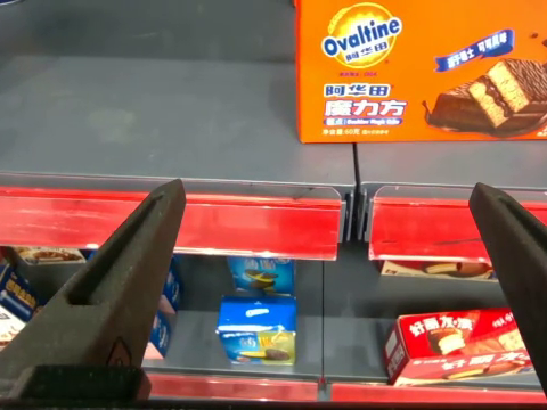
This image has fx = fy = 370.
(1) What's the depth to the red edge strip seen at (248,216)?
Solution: 24.0cm
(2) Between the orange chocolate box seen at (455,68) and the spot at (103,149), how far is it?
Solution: 23.6cm
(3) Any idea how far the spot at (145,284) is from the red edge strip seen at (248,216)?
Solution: 14.7cm
